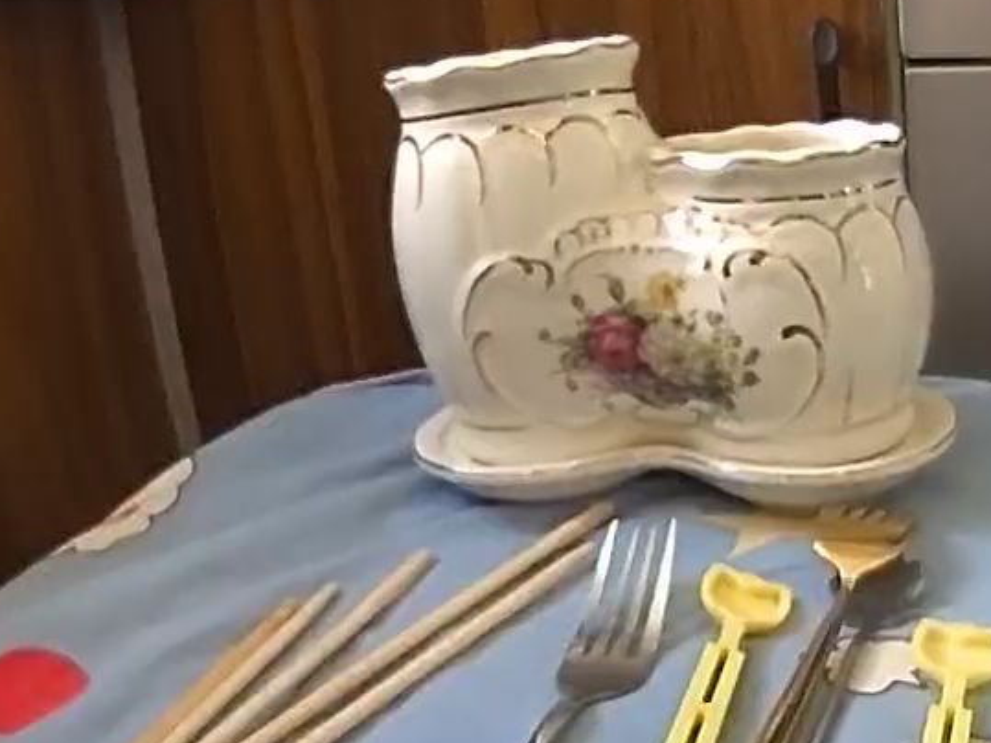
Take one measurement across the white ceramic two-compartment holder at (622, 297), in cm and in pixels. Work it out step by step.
True span ≈ 16.4 cm
Edges: (403, 294), (925, 251)
Span in the image = √((925 − 403)² + (294 − 251)²) = 524 px
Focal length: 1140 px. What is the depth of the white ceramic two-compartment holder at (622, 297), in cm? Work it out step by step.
Distance = focal length × true span / span in the image = 1140 × 16.4 / 524 = 35.7 cm
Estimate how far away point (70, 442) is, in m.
0.62
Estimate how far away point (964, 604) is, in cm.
29.9
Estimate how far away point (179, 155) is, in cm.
65.0
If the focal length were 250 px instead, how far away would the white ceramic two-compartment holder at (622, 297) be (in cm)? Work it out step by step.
Distance = focal length × true span / span in the image = 250 × 16.4 / 524 = 7.8 cm
